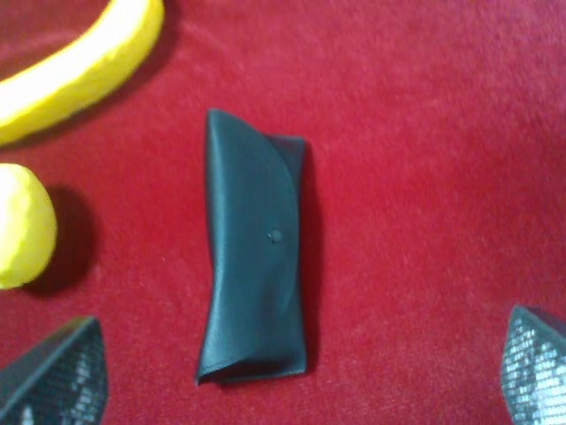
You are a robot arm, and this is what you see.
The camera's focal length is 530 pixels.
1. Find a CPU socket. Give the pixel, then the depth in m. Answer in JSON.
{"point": null, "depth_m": null}
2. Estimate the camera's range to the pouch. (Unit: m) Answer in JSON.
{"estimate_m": 0.333}
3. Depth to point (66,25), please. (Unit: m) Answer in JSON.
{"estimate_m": 0.433}
